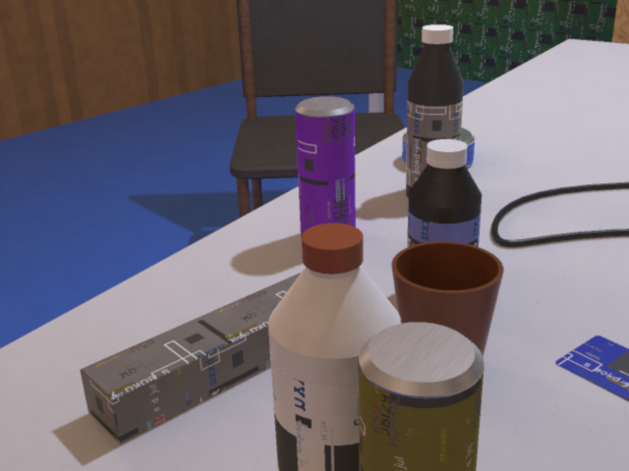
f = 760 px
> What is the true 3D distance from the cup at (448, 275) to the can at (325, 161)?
Approximately 7.3 in
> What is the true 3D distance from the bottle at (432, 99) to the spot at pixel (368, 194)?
Approximately 5.2 in
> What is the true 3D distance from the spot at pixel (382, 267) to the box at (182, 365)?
Approximately 9.6 in
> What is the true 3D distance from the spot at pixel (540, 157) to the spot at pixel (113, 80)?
Approximately 128.6 in
